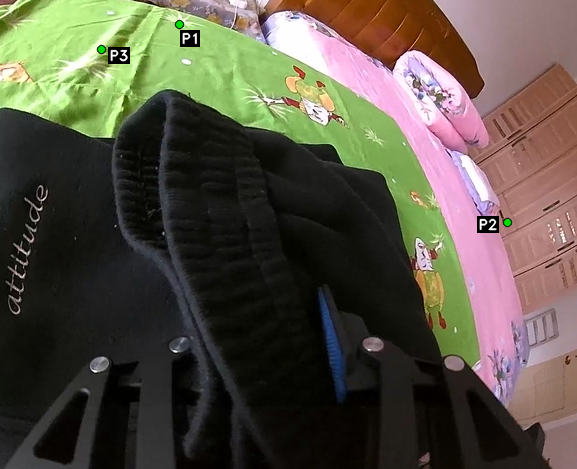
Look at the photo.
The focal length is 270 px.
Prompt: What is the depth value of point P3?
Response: It's roughly 18.6 cm from the lens.

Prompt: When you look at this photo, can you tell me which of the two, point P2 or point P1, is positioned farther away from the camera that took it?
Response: Probably point P2.

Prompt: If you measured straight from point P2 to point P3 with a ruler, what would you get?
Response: It comes to 304.9 cm.

